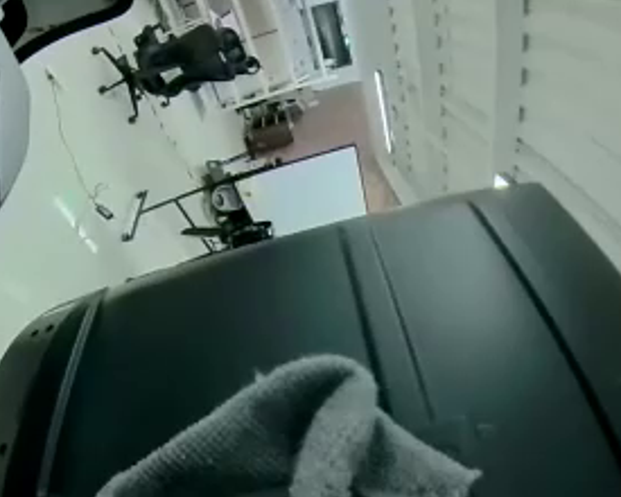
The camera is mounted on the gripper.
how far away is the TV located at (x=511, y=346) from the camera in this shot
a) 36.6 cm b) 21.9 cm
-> b
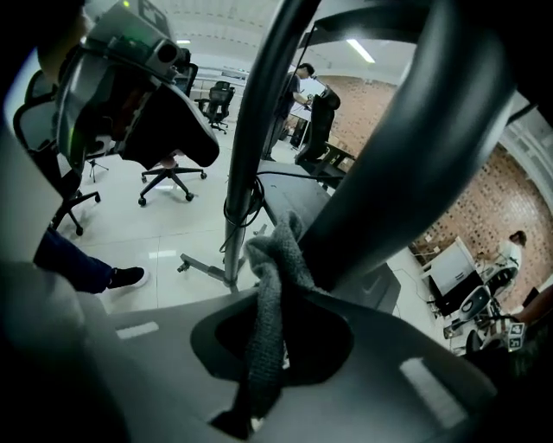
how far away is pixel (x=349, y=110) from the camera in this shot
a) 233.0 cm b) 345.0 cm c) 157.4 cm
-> a
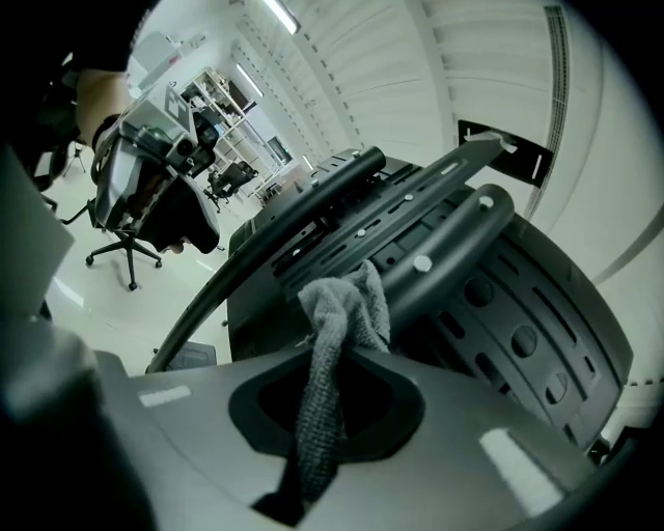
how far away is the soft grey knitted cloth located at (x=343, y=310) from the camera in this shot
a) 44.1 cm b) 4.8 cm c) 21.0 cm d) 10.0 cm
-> d
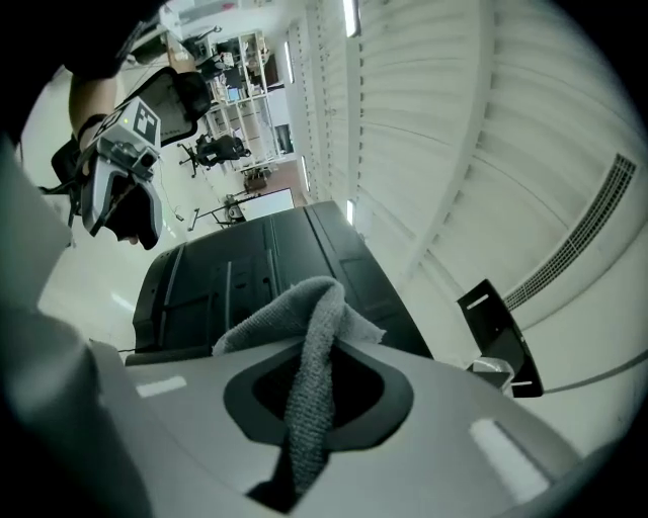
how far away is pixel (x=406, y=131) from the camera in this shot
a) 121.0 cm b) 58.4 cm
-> a
